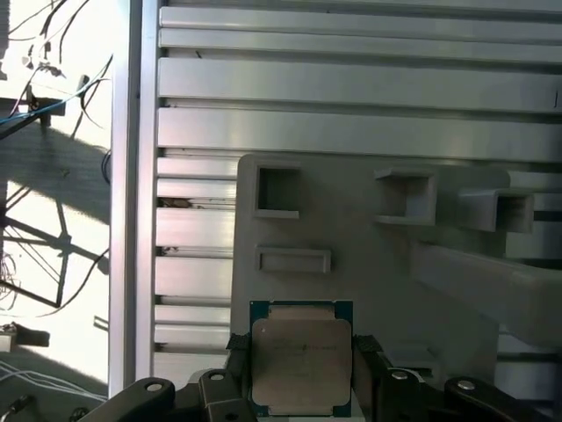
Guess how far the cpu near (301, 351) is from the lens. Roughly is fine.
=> about 0.14 m
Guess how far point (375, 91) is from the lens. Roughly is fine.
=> about 0.28 m
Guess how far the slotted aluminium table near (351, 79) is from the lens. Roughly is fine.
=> about 0.28 m
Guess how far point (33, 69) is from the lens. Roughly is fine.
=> about 1.06 m
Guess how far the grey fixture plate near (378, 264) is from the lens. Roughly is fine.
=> about 0.28 m
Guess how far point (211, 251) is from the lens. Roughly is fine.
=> about 0.28 m
